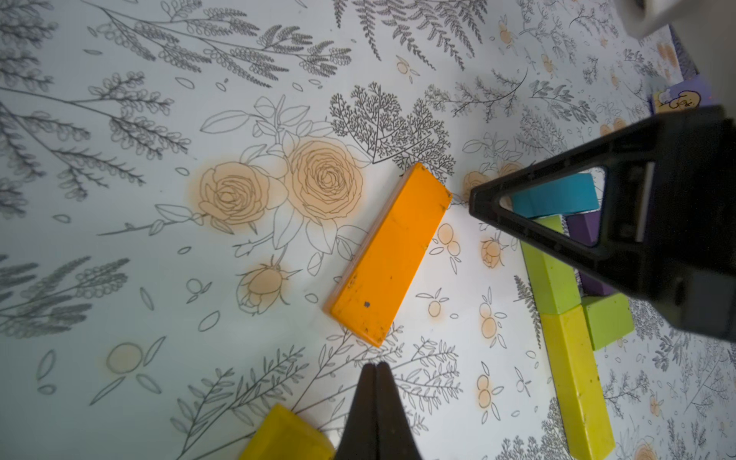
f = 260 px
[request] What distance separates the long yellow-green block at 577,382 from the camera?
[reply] 16.7 centimeters.
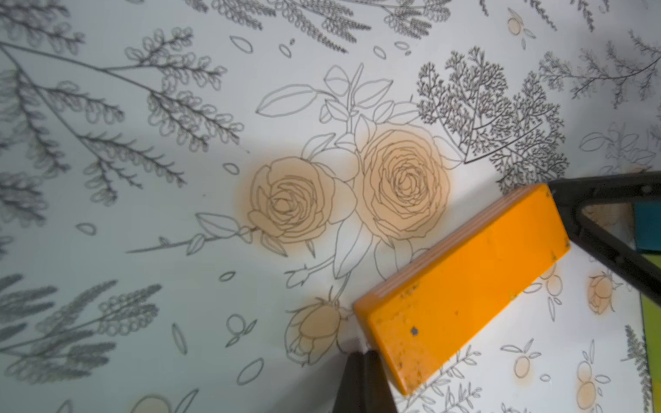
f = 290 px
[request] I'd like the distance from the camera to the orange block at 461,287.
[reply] 9.4 centimeters.
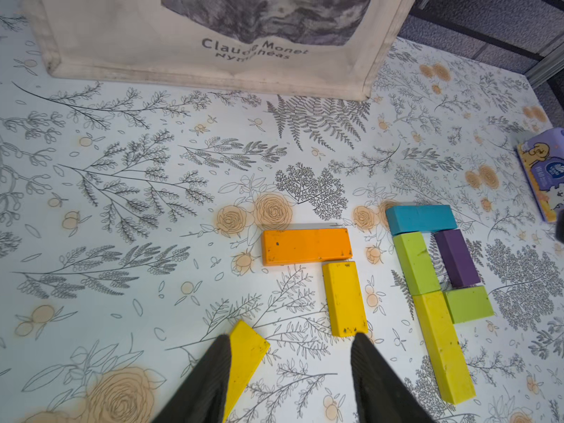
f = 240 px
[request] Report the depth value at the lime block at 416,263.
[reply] 24.9 centimeters.
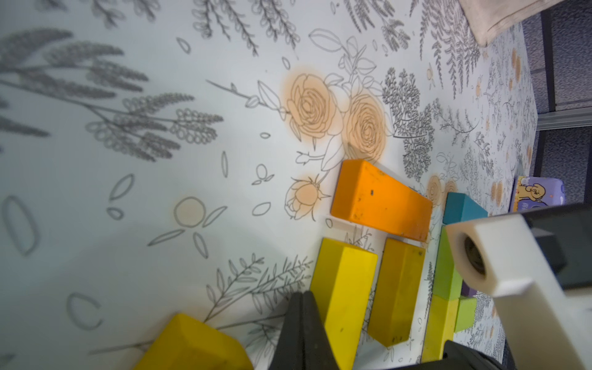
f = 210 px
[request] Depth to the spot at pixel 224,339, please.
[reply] 7.4 centimeters.
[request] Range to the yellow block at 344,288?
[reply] 9.6 centimeters.
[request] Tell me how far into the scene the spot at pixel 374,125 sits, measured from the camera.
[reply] 12.5 centimeters.
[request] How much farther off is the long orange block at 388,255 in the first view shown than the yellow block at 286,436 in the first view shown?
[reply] 3.1 centimeters.
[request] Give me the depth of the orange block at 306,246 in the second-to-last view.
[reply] 22.1 centimeters.
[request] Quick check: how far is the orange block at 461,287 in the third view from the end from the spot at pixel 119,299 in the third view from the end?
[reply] 9.9 centimeters.
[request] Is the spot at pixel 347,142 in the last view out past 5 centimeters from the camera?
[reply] Yes.
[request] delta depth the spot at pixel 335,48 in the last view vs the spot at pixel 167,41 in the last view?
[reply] 4.0 centimeters.
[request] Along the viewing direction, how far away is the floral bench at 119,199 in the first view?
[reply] 9.4 centimeters.
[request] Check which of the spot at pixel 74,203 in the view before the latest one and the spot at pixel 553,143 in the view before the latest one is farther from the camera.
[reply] The spot at pixel 553,143 in the view before the latest one.
